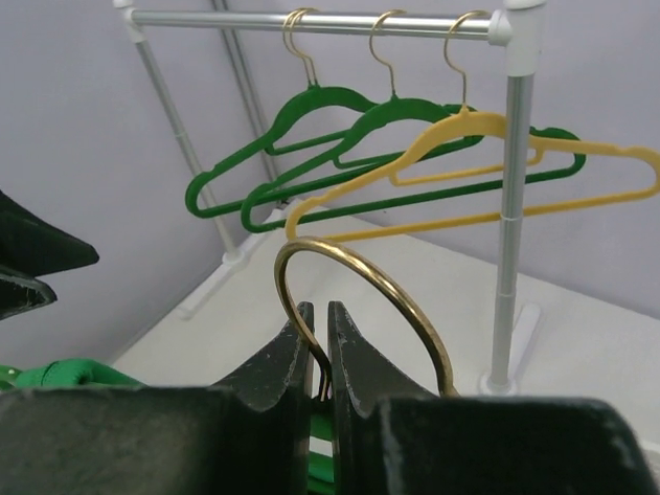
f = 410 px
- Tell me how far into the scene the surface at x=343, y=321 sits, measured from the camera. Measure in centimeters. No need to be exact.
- Around 12 centimeters.
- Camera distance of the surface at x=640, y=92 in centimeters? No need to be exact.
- It's 53 centimeters away.
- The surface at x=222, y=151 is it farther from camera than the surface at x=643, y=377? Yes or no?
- yes
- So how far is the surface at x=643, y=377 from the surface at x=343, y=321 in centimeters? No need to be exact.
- roughly 74 centimeters
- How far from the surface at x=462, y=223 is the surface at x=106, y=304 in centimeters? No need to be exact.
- 77 centimeters or so.
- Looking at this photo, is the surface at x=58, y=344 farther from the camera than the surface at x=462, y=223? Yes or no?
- yes
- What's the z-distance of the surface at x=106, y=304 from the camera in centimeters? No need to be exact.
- 88 centimeters.
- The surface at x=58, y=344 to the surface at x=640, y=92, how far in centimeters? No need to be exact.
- Around 107 centimeters.
